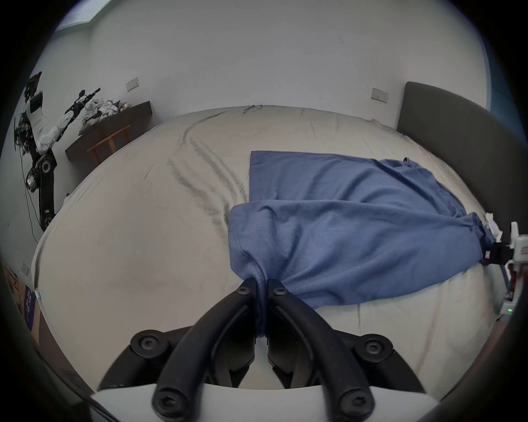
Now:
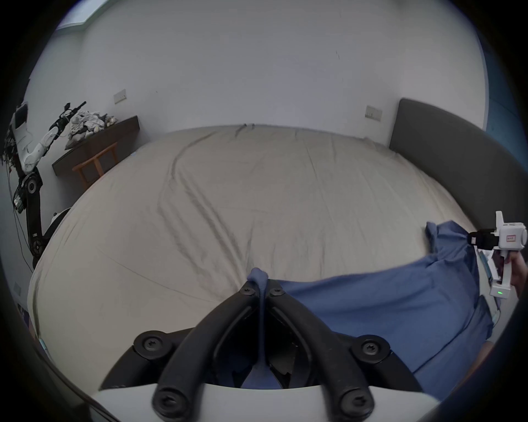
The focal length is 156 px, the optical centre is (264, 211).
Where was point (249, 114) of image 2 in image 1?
[257, 96]
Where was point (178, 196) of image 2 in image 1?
[188, 154]
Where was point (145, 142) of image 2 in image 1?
[157, 123]
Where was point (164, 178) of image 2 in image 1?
[176, 145]
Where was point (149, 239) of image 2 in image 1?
[158, 183]
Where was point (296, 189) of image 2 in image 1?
[295, 147]
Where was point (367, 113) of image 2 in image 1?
[373, 95]
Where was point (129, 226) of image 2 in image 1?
[141, 178]
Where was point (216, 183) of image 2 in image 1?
[223, 144]
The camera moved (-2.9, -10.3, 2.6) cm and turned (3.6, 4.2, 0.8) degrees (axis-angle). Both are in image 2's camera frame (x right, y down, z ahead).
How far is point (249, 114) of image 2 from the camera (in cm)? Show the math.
Same point in image 1: (257, 96)
Lens distortion: too large to triangulate
Estimated depth: about 100.0 cm
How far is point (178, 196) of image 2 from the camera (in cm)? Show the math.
Same point in image 1: (188, 154)
Lens distortion: too large to triangulate
Estimated depth: about 38.8 cm
